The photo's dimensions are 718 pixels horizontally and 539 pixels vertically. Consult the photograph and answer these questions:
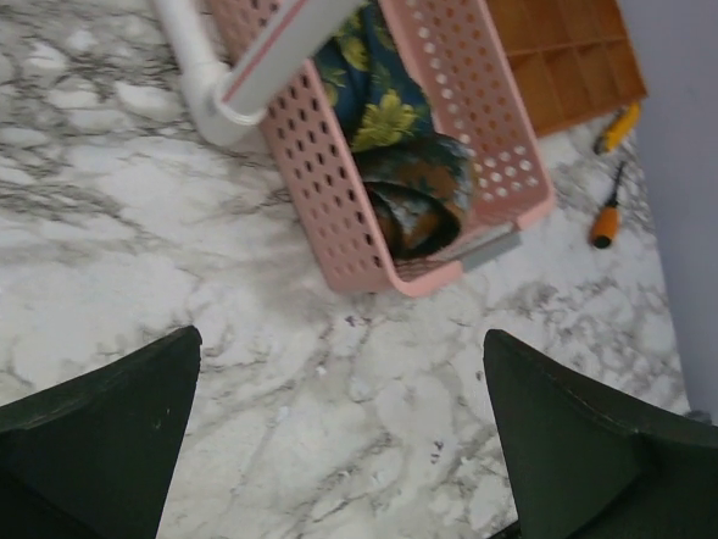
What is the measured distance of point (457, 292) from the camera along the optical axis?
44.4 centimetres

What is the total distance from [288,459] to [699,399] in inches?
27.16

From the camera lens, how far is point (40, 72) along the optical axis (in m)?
0.27

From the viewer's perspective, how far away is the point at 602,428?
0.247ft

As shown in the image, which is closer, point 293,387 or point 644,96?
point 293,387

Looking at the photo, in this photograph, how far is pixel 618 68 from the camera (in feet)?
2.09

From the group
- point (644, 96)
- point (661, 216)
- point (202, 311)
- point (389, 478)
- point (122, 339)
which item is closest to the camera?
point (122, 339)

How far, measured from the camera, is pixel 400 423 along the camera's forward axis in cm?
38.0

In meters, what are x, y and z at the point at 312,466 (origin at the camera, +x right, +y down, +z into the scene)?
(-0.032, 0.137, 0.329)

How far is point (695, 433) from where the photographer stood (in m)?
0.07

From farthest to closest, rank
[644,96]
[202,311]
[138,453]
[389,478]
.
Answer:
[644,96], [389,478], [202,311], [138,453]

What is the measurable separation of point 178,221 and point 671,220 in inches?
28.68

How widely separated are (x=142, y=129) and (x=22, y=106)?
0.202ft

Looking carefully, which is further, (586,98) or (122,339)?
(586,98)

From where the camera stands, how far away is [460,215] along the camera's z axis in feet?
1.08

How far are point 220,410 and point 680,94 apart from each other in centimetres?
78.7

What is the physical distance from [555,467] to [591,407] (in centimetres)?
1.8

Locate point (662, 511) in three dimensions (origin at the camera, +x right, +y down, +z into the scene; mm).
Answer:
(39, 31, 60)

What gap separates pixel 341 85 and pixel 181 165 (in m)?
0.12

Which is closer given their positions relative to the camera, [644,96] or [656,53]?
[644,96]

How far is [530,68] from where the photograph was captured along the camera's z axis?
522mm

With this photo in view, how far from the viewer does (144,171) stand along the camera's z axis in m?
0.30

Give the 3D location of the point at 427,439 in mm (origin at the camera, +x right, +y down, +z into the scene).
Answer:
(57, 142, 394)
